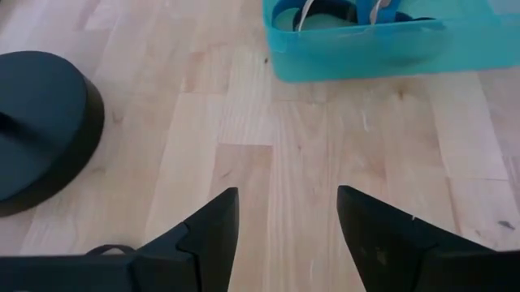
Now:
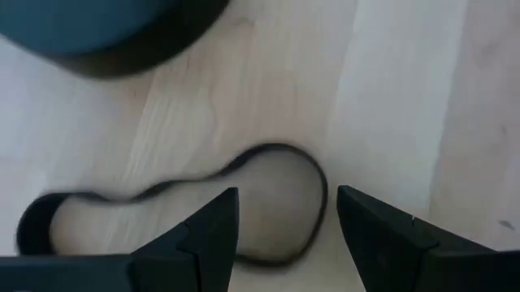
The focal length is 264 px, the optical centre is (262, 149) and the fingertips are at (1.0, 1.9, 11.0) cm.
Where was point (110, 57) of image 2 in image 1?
[9, 204]
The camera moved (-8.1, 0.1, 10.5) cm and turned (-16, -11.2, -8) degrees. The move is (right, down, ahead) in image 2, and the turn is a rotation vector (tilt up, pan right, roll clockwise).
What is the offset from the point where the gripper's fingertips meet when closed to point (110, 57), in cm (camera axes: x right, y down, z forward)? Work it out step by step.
Same point in image 1: (9, 204)
Lens distortion: small
Corrected for the turn = (9, 204) rotated by (16, 11.2, 8) degrees = (94, 100)
Disparity in y = 100 − 57 = 43 px
Pixels from centre = 100 − 149 = -49 px
Depth = (focal length × move down − pixels from centre × move ahead) / disparity = (264 × 0.1 − (-49) × 10.5) / 43 = (26.4 − (-514.5)) / 43 = 540.9 / 43 = 12.6 cm
Right of the camera = (x − centre x) × depth / focal length = (110 − 262) × 12.6 / 264 = -7.3 cm
Down from the camera = (y − centre y) × depth / focal length = (57 − 149) × 12.6 / 264 = -4.4 cm
Offset = (right, down, depth) − fingertips = (-7.3, -4.4, 12.6) − (1.0, 1.9, 11.0) = (-8.3, -6.3, 1.6) cm
Is that point where the fingertips would close? no
